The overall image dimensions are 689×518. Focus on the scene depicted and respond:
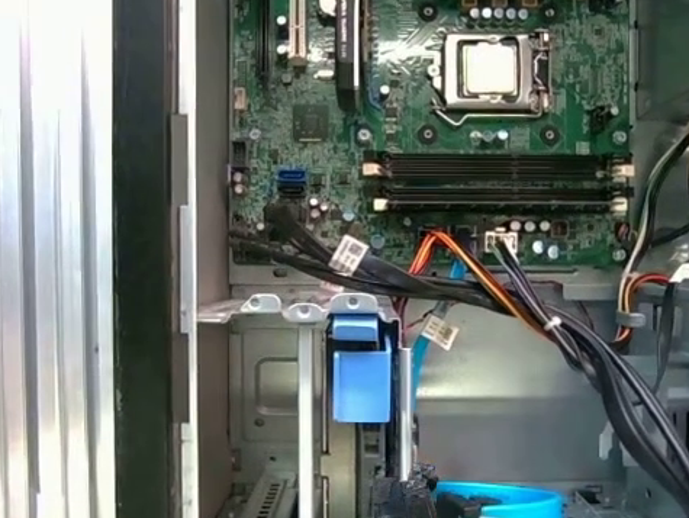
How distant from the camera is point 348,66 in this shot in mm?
286

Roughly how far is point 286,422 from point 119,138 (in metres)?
0.23

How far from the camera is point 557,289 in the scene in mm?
359

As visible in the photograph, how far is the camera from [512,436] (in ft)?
1.20

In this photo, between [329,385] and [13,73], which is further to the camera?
[13,73]

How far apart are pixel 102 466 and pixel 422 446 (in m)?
0.21

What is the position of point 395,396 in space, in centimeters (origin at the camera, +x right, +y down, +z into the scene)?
(2.0, 5.4, 22.2)

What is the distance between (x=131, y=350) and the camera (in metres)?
0.20

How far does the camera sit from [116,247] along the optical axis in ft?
0.64

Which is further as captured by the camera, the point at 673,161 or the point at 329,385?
the point at 673,161

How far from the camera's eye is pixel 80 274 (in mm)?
372

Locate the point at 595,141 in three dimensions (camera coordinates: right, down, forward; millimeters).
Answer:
(155, -73, 350)

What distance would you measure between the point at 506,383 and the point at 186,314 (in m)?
0.24

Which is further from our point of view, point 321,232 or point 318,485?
point 321,232

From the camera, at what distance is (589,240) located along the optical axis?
350mm

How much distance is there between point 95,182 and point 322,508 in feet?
0.86

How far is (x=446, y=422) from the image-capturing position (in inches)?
14.42

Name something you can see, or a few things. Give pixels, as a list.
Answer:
- blue data cable (498, 507)
